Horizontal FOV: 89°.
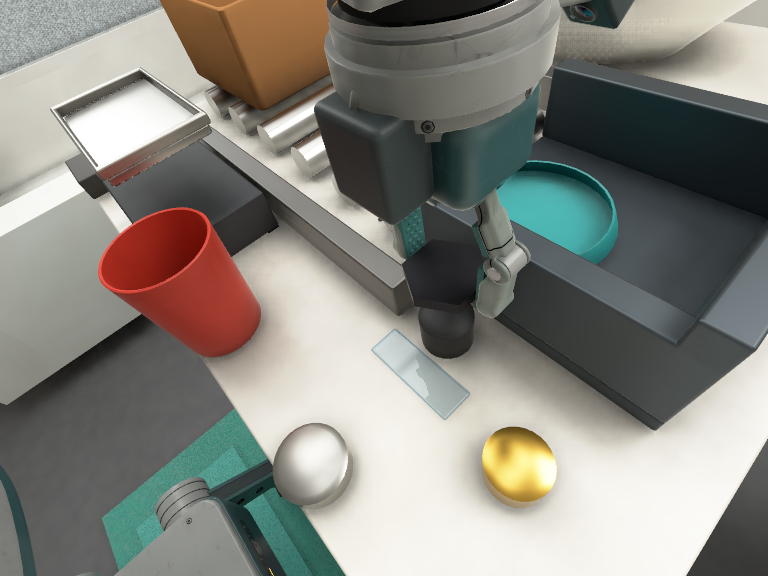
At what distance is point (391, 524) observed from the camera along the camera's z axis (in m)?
0.21

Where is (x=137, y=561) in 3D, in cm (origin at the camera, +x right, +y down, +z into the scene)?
(-36.8, 40.8, 58.6)

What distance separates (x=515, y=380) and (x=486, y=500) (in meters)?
0.07

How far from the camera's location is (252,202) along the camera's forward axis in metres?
0.34

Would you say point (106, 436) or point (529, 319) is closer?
point (529, 319)

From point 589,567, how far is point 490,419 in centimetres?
8.0

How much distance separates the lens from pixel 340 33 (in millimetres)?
107

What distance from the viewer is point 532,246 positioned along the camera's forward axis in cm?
21.2

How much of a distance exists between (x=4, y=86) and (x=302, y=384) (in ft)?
7.26

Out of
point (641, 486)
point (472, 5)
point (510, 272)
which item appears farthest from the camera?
point (641, 486)

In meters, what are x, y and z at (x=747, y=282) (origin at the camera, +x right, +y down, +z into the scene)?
(0.146, -0.002, 0.158)

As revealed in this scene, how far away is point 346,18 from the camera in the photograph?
113 millimetres

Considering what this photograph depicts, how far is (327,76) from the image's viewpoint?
50.1 centimetres

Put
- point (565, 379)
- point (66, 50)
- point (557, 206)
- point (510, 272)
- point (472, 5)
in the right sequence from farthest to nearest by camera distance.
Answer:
1. point (66, 50)
2. point (557, 206)
3. point (565, 379)
4. point (510, 272)
5. point (472, 5)

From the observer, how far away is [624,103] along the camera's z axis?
0.30m

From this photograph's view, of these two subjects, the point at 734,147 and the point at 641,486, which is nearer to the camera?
the point at 641,486

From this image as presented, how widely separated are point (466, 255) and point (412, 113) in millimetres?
113

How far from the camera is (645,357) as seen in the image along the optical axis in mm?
186

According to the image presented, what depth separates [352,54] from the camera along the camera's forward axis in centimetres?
10.7

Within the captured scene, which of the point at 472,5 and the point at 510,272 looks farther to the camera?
the point at 510,272

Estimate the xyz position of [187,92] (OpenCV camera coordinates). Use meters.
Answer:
(-1.037, -1.032, 2.071)

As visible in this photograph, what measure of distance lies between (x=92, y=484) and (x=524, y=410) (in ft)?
4.56

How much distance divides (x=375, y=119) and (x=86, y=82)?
2323mm
